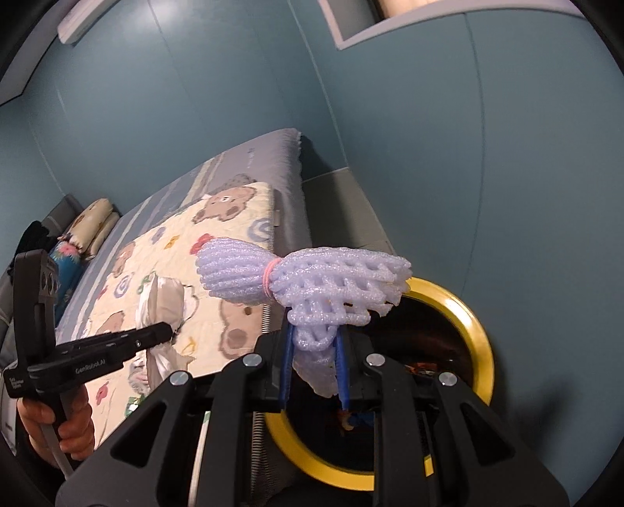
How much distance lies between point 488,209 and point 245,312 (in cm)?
40.9

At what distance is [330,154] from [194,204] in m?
1.194

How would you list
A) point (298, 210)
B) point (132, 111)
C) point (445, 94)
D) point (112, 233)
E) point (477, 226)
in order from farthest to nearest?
1. point (112, 233)
2. point (132, 111)
3. point (298, 210)
4. point (477, 226)
5. point (445, 94)

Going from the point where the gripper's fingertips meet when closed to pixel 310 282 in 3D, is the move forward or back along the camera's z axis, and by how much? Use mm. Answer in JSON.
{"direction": "back", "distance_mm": 18}

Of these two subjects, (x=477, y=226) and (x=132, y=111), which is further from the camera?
(x=132, y=111)

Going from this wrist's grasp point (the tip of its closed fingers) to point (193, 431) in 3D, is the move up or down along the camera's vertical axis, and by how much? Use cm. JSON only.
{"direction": "down", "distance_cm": 2.0}

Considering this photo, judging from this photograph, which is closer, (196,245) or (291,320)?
(291,320)

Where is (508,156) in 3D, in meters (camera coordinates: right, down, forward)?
(0.212, -0.105, 0.180)

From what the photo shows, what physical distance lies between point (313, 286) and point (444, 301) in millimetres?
227

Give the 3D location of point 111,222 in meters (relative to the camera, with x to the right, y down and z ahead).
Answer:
(-1.820, -0.276, 1.576)

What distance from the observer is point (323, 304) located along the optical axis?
104 mm

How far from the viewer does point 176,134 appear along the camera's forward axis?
1.420 m

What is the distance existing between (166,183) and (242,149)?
837mm

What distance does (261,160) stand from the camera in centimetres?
105.4

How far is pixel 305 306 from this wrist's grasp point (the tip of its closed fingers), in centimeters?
2.7

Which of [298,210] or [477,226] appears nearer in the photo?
[477,226]

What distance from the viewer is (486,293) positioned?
312 mm

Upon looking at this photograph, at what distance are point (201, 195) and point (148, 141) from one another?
1037 millimetres

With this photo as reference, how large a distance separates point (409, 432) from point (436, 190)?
0.457m

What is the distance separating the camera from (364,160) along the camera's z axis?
105.5 centimetres

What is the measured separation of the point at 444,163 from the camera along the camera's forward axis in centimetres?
34.4

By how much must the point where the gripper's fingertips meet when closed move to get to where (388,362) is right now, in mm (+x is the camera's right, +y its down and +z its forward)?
(25, 2, -54)

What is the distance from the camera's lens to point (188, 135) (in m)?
1.449

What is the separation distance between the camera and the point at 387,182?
796mm

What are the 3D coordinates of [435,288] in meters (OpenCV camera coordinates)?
(0.155, 0.046, 0.274)

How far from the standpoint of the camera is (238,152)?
1357 mm

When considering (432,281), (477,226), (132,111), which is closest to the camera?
(477,226)
